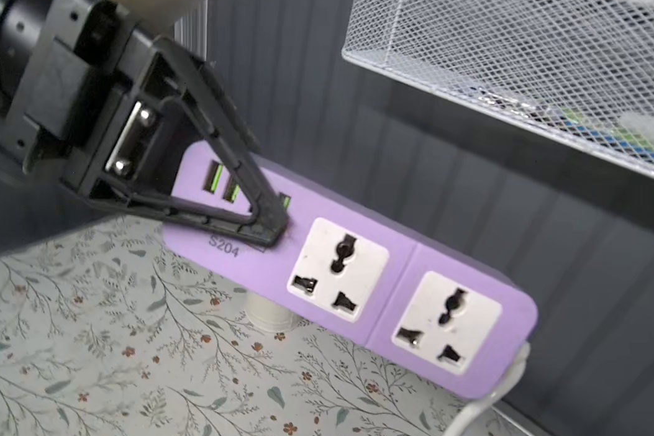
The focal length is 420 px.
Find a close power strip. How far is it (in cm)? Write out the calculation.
Location: (387, 288)
Opposite edges: (324, 326), (379, 214)
Apparent size = √((379 − 324)² + (326 − 214)²) = 125 px
True size ≈ 5.0 cm
Distance = focal length × true size / apparent size = 420 × 5.0 / 125 = 16.8 cm
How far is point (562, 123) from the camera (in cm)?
34.8
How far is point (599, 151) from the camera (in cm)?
31.8
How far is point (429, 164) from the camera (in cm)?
56.3
